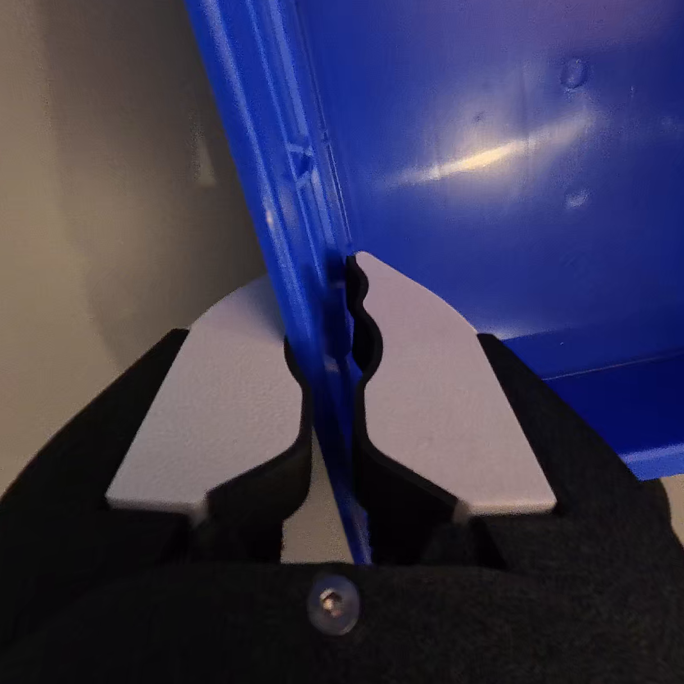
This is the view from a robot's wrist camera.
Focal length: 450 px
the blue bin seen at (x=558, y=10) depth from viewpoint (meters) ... 0.144
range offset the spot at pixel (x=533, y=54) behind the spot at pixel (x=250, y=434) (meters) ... 0.075
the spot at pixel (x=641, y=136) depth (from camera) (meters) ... 0.166
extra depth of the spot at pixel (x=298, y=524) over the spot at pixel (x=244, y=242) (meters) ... 0.081
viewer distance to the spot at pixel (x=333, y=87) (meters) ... 0.153
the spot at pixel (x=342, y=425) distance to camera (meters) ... 0.115
